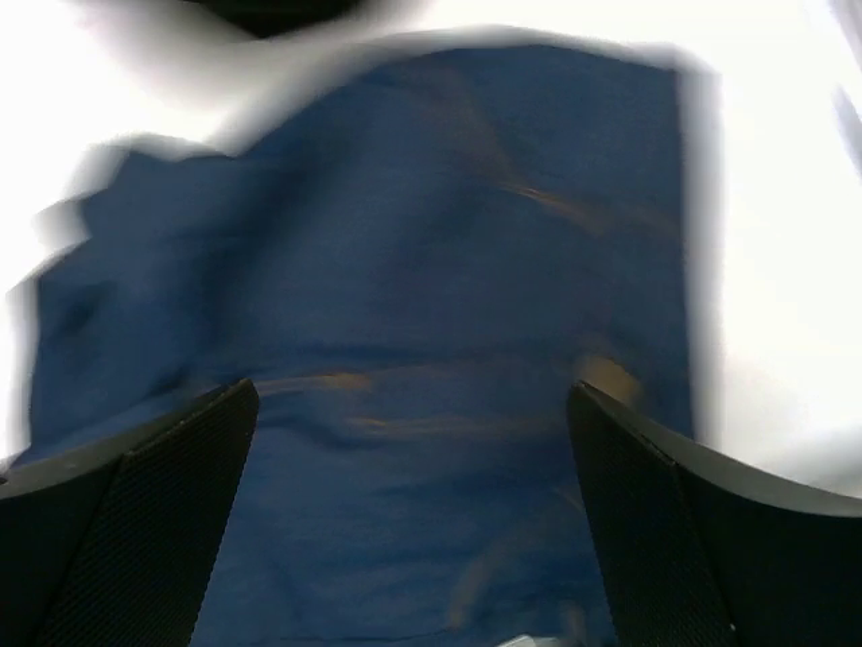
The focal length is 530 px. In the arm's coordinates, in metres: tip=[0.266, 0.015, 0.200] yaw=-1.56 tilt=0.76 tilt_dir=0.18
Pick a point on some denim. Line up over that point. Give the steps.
Denim: pixel (455, 229)
Where the gripper would land: (470, 317)
Error right in the image ~ -0.010 m
Error up in the image ~ 0.055 m
Image right, in the arm's axes = (cos(yaw), sin(yaw)) = (cos(-1.56), sin(-1.56)) = (0.011, -1.000)
Image up, in the arm's axes = (-sin(yaw), cos(yaw)) = (1.000, 0.011)
Move = error right * image right + error up * image up = -0.010 * (0.011, -1.000) + 0.055 * (1.000, 0.011) = (0.055, 0.011) m
Target = tip + move = (0.266, 0.015) + (0.055, 0.011) = (0.321, 0.026) m
Distance to move = sqrt(0.055**2 + 0.011**2) = 0.056 m
Already lined up (within 0.02 m)? 0.056 >= 0.02, so no
